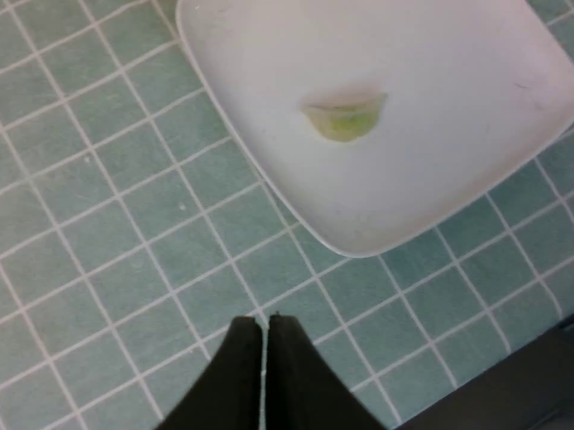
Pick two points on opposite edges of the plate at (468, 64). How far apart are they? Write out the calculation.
True size: about 24.0 cm
Edges: (228, 128), (566, 128)
Apparent size = 566 - 228 = 338 px
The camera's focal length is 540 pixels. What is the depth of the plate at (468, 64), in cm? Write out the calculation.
Distance from the camera = focal length * true size / apparent size = 540 * 24.0 / 338 = 38.3 cm
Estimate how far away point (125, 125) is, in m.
0.39
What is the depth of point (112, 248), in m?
0.38
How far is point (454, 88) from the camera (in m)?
0.40
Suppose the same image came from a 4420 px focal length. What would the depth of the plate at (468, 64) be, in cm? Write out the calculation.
Distance from the camera = focal length * true size / apparent size = 4420 * 24.0 / 338 = 313.8 cm
